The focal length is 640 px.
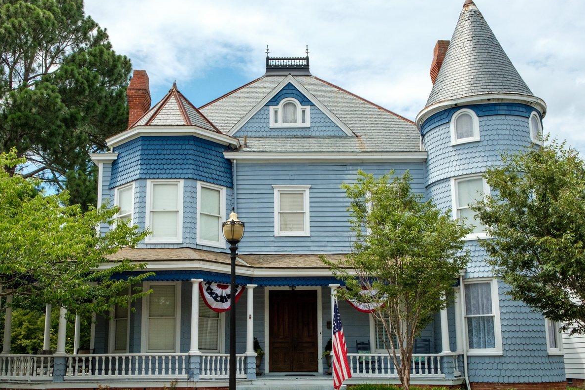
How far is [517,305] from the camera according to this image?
1736 cm

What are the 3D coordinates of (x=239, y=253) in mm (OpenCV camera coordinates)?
(-1631, 1798, 19549)

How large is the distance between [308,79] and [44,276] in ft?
47.6

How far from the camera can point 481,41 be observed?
20.5 m

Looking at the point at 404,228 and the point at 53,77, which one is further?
the point at 53,77

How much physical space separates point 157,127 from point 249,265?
4904 mm

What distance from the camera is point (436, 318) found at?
19.0 meters

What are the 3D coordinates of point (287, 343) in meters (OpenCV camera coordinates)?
(-0.15, 4.46, 19.04)

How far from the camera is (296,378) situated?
17404mm

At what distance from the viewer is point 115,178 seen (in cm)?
2001

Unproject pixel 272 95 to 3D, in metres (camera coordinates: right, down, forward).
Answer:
(-0.67, -3.33, 21.76)

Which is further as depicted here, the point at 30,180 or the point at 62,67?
the point at 62,67

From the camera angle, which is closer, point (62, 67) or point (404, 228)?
point (404, 228)

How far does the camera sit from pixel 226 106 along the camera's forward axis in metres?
23.4

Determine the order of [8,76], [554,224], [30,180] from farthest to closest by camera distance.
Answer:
[8,76] > [30,180] > [554,224]

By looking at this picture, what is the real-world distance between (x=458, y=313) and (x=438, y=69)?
9.28 m

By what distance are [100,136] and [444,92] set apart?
14578mm

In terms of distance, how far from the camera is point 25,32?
24.2m

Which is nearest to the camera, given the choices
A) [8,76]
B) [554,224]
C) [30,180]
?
[554,224]

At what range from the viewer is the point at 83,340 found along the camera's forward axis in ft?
90.4

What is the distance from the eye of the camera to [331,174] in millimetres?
20378

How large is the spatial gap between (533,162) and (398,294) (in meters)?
3.89

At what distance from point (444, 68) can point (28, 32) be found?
50.4 ft
